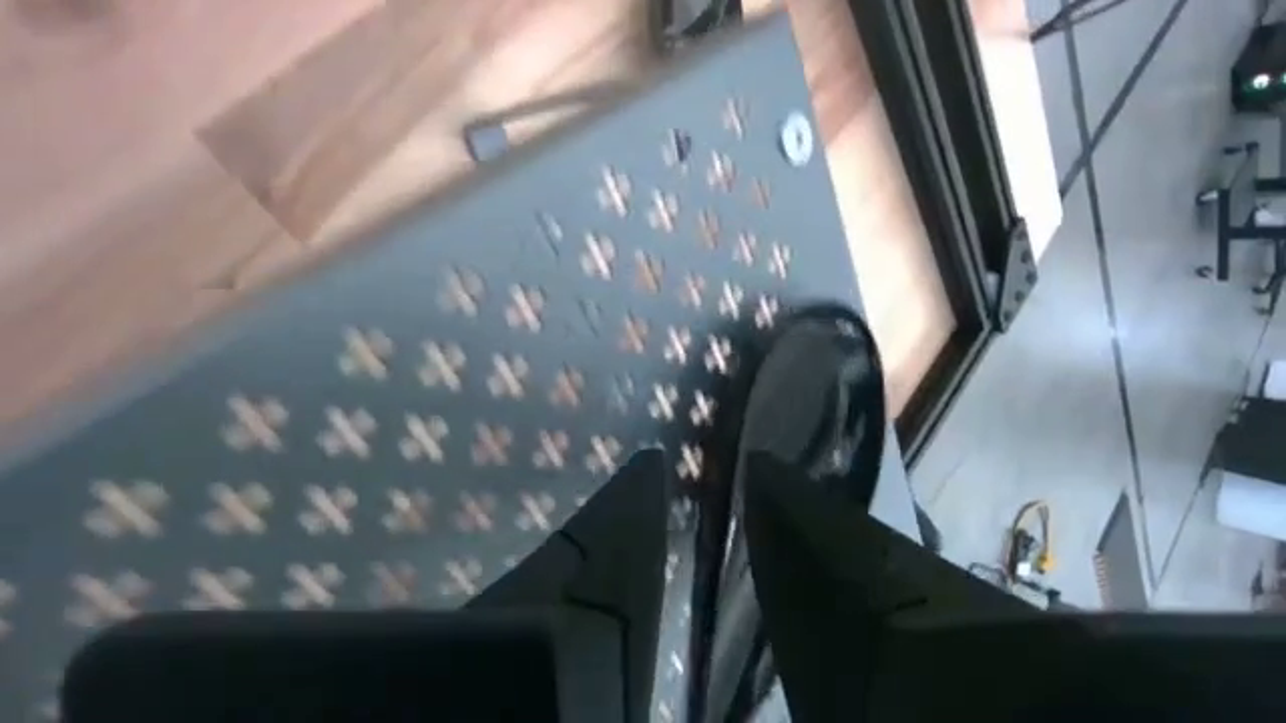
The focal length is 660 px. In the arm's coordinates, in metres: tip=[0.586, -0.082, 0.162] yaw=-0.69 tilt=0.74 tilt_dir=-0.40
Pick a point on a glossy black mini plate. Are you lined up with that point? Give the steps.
Glossy black mini plate: pixel (814, 392)
Spot straight below the gripper: (640, 452)
Gap right in the picture ≈ 0.043 m
Gap up in the picture ≈ 0.007 m
Picture right, in the arm's axes = (cos(yaw), sin(yaw)) = (cos(-0.69), sin(-0.69)) = (0.771, -0.637)
Picture up, in the arm's axes = (-sin(yaw), cos(yaw)) = (0.637, 0.771)
Move = gap right × picture right + gap up × picture up = 0.043 × (0.771, -0.637) + 0.007 × (0.637, 0.771) = (0.038, -0.022) m
New position = tip + move = (0.586, -0.082) + (0.038, -0.022) = (0.624, -0.104) m
Distance to move = √(0.038² + (-0.022)²) = 0.044 m
Lined up (within 0.02 m)? 0.044 ≥ 0.02, so no
